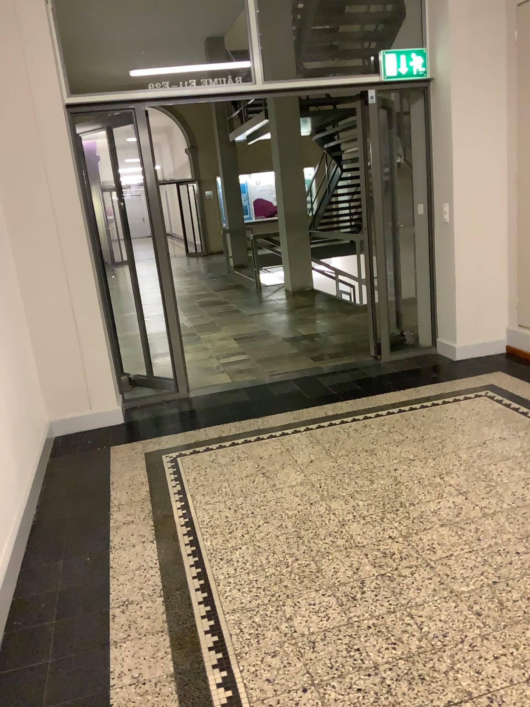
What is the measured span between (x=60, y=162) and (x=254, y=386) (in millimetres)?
2070

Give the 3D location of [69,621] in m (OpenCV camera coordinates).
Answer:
(-0.71, 1.00, 2.12)

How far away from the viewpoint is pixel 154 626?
2.06 meters

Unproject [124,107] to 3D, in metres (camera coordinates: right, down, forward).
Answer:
(-0.95, -1.62, 3.98)

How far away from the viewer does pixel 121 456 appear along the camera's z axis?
11.7 feet

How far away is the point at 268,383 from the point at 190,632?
8.67 feet

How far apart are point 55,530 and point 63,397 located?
141cm

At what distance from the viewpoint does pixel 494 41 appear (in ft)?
13.8

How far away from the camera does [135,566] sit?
2.42 m

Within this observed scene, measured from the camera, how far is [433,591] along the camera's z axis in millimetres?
2084

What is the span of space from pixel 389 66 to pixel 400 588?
384 cm

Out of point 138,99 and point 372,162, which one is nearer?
point 138,99

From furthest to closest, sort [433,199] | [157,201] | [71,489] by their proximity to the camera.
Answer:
[433,199]
[157,201]
[71,489]

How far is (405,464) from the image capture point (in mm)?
3061

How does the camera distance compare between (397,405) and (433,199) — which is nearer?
(397,405)

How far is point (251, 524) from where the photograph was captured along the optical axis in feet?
8.71

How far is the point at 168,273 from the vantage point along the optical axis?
14.3ft

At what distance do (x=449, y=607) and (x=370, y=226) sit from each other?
3.31m

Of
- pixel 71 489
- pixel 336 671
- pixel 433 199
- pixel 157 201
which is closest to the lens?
pixel 336 671

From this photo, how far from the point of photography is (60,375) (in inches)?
156

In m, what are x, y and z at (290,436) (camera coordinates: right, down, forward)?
(0.16, 0.56, 3.62)

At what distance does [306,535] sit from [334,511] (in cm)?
23

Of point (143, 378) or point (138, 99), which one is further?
point (143, 378)
